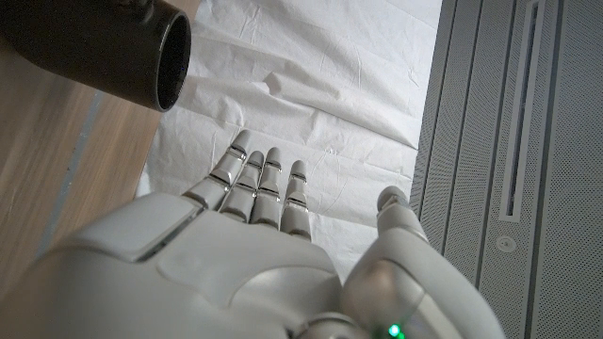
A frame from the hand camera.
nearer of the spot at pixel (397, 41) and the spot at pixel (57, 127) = The spot at pixel (57, 127).
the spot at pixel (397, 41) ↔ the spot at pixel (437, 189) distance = 102 centimeters.
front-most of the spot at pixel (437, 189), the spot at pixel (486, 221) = The spot at pixel (486, 221).
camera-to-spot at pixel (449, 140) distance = 144 centimeters.
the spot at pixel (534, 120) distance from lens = 107 centimeters.
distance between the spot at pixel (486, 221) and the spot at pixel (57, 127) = 160 centimeters.
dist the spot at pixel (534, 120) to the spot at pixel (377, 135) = 98 centimeters.
